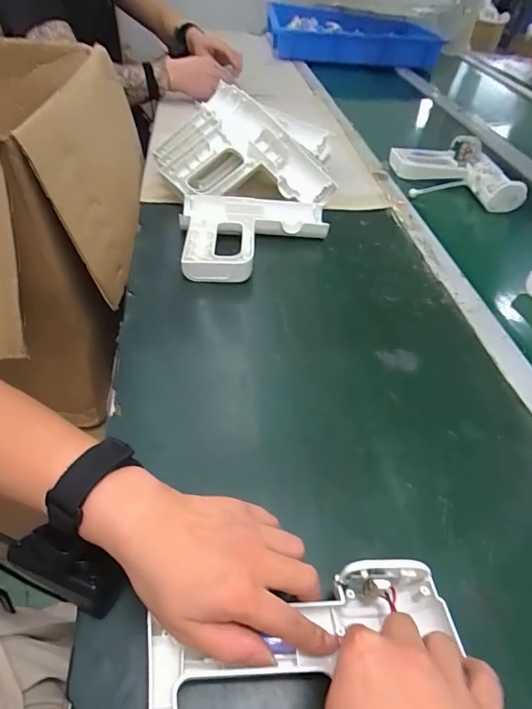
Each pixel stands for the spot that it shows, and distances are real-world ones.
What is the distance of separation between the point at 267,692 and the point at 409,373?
1.077 ft

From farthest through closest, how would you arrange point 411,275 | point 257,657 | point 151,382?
1. point 411,275
2. point 151,382
3. point 257,657

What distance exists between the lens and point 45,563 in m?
0.25

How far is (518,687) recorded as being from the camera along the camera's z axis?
0.26m

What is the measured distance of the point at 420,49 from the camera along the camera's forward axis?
1531mm

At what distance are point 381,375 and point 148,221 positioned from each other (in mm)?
426

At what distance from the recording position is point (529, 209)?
82.7cm

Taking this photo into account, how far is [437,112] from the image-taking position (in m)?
1.99

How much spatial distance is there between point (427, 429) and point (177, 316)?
287 millimetres

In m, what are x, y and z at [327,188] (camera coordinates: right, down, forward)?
(0.093, -0.250, 0.717)

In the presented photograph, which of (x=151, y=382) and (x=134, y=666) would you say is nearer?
(x=134, y=666)

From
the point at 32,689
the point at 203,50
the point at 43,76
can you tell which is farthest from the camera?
the point at 203,50

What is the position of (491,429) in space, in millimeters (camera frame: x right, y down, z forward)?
(215, 74, 416)

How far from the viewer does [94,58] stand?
70.6 cm

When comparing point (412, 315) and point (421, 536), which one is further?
point (412, 315)

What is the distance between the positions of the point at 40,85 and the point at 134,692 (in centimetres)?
88.4

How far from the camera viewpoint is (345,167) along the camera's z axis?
84.1 cm

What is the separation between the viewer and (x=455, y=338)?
20.48 inches

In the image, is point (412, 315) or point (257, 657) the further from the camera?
point (412, 315)

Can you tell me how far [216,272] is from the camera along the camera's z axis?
21.28 inches

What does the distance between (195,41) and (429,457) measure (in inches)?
45.76

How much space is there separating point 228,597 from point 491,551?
22.0cm

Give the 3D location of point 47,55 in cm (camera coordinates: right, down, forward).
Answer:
(-34.4, -46.1, 73.7)
